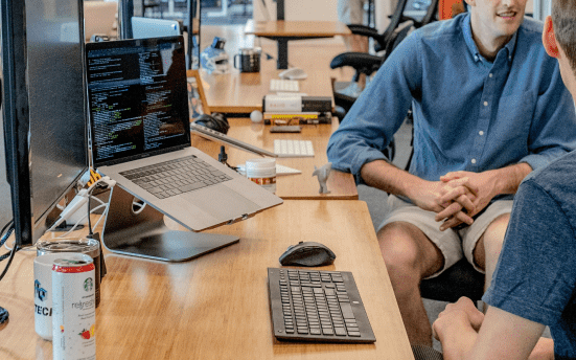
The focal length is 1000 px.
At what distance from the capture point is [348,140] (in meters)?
2.63

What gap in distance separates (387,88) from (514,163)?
1.30 ft

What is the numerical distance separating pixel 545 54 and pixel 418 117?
0.41 m

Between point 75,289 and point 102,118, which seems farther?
point 102,118

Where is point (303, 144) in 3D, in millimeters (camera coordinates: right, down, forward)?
(46, -103, 2926)

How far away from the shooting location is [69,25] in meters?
1.87

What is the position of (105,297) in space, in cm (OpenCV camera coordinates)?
(-30, 20, 170)

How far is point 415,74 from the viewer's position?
2700mm

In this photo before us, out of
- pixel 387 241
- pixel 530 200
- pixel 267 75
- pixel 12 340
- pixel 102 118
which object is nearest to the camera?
pixel 530 200

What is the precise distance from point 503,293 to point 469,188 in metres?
1.07

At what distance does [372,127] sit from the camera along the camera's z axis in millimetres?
2670

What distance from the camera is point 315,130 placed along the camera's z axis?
3218 mm

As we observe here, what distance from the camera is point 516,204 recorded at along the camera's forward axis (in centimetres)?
130

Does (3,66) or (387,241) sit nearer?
(3,66)

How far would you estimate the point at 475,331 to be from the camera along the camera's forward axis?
1552mm

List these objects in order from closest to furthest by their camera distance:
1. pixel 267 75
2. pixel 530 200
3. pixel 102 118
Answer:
pixel 530 200 → pixel 102 118 → pixel 267 75

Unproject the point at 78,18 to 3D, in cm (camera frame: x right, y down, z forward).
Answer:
(-41, -32, 197)

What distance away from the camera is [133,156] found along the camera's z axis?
2030mm

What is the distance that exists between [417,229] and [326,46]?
554cm

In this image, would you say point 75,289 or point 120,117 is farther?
point 120,117

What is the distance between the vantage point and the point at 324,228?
2.11 meters

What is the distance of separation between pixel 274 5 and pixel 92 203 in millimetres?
8938

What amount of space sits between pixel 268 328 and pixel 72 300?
34cm
